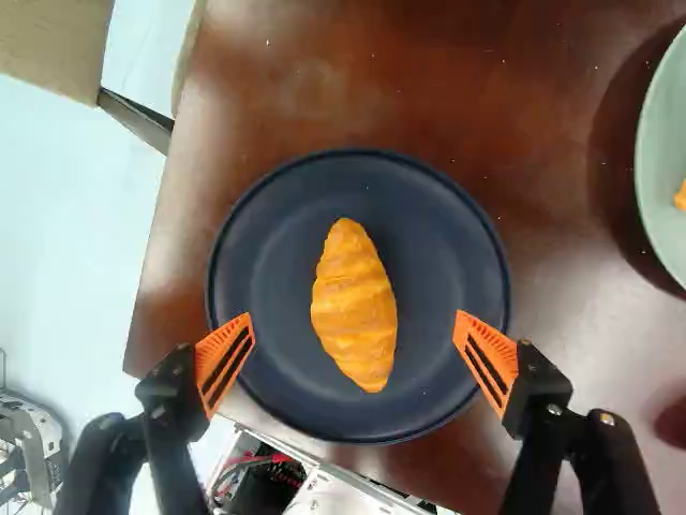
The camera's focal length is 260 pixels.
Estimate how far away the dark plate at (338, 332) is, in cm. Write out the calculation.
True span ≈ 25.4 cm
Edge pixels: (295, 427), (417, 163)
Apparent span = √((417 − 295)² + (427 − 163)²) = 291 px
Depth = focal length × true span / apparent span = 260 × 25.4 / 291 = 22.7 cm
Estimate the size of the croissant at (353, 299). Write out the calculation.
True span ≈ 12.8 cm
Edge pixels: (353, 221), (353, 382)
Apparent span = 382 − 221 = 161 px
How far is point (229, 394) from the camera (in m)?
0.259
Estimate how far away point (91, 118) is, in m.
0.983
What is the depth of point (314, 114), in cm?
20.7
